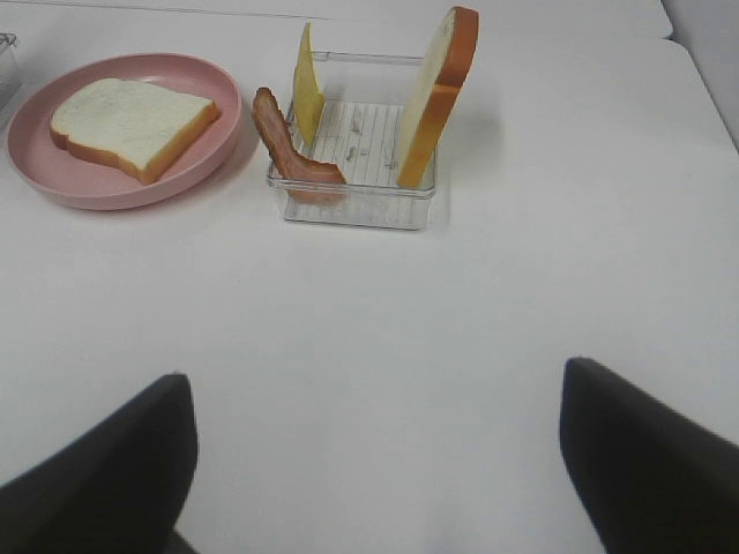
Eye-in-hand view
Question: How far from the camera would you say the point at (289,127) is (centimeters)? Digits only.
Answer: 50.7

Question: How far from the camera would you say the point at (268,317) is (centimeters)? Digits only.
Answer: 42.4

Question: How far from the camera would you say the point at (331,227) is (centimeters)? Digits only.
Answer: 48.2

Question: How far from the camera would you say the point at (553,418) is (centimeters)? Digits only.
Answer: 37.3

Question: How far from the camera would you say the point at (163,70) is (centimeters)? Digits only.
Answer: 59.8

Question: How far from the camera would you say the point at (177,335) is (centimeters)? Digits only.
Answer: 41.4

